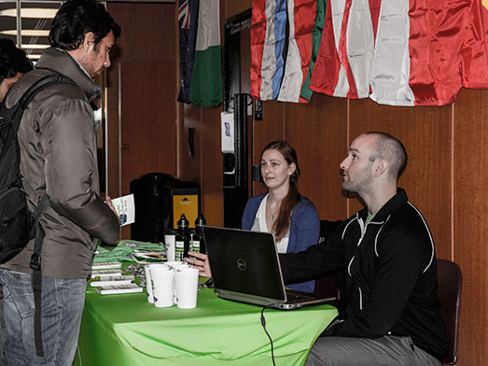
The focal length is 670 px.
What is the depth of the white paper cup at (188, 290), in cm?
222.5
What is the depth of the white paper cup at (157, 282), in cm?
229.9
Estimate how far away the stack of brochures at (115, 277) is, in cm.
278.3
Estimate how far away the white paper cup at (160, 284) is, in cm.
224.6
